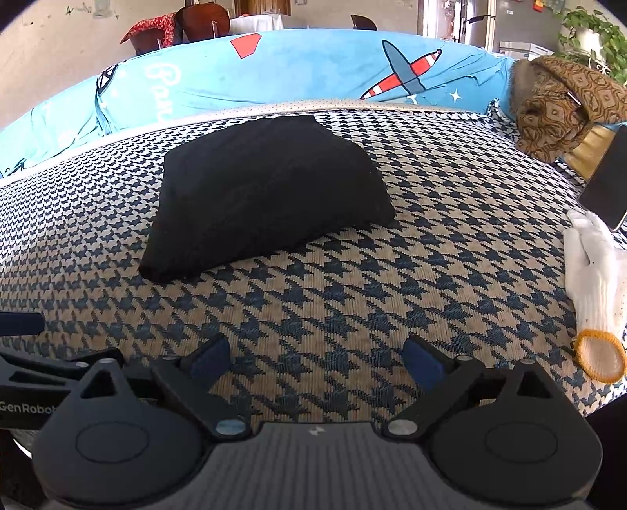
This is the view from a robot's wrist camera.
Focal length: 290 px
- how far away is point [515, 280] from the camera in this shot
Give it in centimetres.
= 18
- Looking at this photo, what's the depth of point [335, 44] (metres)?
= 0.43
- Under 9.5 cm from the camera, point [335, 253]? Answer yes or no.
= no
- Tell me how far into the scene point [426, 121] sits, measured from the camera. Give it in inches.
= 17
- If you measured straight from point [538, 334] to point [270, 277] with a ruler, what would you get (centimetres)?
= 18
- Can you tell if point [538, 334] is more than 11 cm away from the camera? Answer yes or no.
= yes
